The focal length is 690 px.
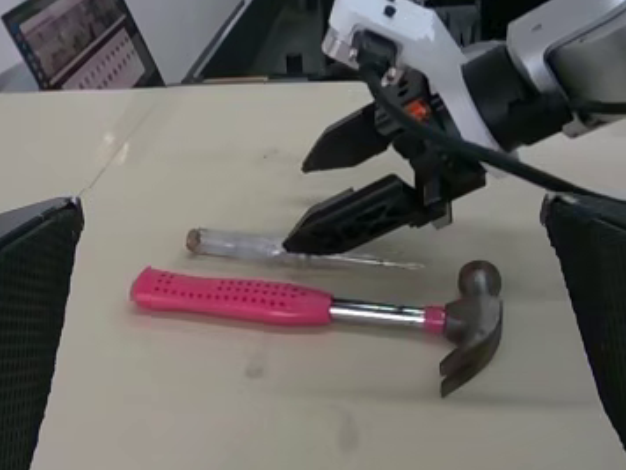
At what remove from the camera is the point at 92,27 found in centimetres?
108.4

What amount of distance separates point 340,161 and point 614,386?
0.311 metres

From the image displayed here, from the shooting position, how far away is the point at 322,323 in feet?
1.066

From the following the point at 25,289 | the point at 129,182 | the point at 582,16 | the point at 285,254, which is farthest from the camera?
the point at 129,182

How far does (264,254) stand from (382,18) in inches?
5.66

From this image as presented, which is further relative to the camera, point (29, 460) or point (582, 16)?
point (582, 16)

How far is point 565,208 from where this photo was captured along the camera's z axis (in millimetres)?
101

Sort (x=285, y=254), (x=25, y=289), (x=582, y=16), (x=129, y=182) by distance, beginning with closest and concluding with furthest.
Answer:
(x=25, y=289) → (x=582, y=16) → (x=285, y=254) → (x=129, y=182)

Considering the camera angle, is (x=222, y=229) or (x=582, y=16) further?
(x=222, y=229)

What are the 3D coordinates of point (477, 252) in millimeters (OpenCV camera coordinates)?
(83, 8, 363)

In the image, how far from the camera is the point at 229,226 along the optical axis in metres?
0.407

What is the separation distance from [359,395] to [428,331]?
4.7cm

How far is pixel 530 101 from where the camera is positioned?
302mm

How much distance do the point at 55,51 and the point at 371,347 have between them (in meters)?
0.846

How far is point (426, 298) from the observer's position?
1.109ft

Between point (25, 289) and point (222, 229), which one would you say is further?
point (222, 229)

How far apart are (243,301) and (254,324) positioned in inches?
0.47

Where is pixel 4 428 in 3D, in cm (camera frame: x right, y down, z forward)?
(-3.3, 2.1, 7.4)

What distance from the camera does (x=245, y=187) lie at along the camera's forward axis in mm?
448

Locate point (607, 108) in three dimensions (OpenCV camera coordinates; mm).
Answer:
(123, -53, 293)

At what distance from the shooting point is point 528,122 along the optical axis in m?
0.305

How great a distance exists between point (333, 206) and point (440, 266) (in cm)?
6.2

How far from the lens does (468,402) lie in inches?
11.29
